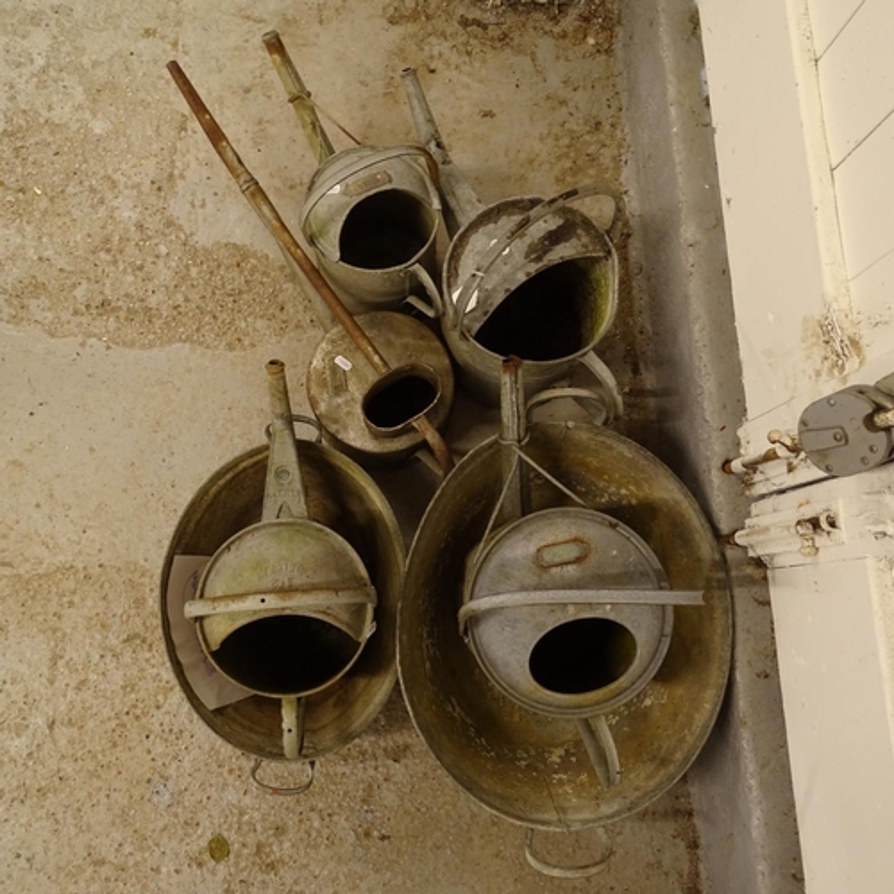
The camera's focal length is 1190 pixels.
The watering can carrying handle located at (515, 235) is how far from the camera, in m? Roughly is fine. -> 1.6
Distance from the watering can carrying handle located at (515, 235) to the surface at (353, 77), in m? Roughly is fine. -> 0.6
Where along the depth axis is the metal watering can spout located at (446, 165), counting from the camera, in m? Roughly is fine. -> 1.8
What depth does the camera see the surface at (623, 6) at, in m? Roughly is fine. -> 2.0
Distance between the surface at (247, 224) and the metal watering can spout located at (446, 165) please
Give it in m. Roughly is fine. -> 0.4
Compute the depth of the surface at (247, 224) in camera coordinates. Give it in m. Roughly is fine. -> 2.0
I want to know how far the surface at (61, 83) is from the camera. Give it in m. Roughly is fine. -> 2.0
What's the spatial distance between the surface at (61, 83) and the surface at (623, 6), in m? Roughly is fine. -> 0.9
